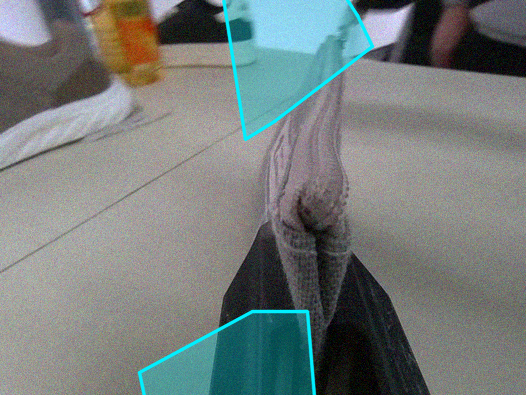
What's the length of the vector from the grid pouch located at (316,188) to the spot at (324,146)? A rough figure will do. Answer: About 0.02m.
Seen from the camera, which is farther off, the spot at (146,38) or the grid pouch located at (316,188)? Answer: The spot at (146,38).
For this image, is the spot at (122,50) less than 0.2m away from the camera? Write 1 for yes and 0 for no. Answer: 0
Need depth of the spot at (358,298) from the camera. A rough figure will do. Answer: About 0.06m.
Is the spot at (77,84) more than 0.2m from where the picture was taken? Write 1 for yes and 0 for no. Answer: 1
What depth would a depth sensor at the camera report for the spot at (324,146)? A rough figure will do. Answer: About 0.07m.
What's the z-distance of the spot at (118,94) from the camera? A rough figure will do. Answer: About 0.37m.
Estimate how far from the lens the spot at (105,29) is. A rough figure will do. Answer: About 0.46m.
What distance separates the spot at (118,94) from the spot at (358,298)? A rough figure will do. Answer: About 0.39m.
